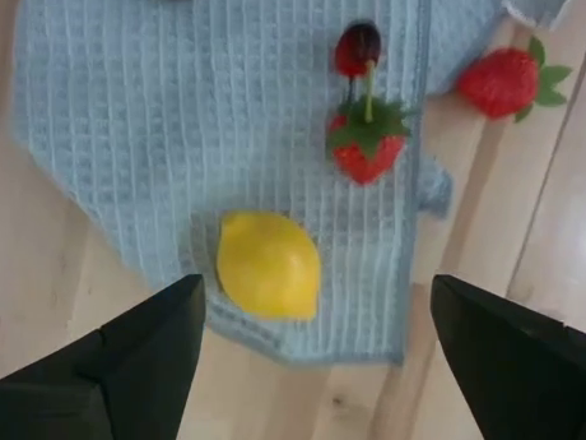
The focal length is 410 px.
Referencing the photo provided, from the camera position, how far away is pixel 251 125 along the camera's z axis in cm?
17.8

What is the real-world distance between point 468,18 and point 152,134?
0.515ft

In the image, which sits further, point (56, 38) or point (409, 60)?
point (409, 60)

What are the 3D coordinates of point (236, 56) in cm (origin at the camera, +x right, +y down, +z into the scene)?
(-2.4, -7.0, 17.7)

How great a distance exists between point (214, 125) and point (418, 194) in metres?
0.099

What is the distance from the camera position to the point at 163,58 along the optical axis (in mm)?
171

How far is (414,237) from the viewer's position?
0.201 meters

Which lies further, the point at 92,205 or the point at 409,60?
the point at 409,60

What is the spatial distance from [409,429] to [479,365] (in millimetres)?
174

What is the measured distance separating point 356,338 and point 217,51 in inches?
6.06

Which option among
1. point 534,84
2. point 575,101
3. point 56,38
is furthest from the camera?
point 575,101

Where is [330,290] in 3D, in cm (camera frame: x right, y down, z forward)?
(1.9, 3.5, 20.8)

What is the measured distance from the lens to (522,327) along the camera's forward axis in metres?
0.078

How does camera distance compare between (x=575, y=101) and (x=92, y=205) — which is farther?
(x=575, y=101)

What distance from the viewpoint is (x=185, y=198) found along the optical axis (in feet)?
0.559

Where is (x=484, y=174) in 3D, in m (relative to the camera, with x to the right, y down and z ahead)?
(0.100, -0.024, 0.217)

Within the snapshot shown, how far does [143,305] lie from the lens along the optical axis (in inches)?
3.21

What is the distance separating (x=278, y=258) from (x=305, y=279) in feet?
0.051

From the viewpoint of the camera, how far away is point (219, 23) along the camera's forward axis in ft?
0.577

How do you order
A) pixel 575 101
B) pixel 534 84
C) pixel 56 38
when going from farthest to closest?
1. pixel 575 101
2. pixel 534 84
3. pixel 56 38

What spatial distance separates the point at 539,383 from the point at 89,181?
0.520 ft

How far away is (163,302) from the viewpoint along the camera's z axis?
0.083 metres

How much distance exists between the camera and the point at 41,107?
0.160 meters
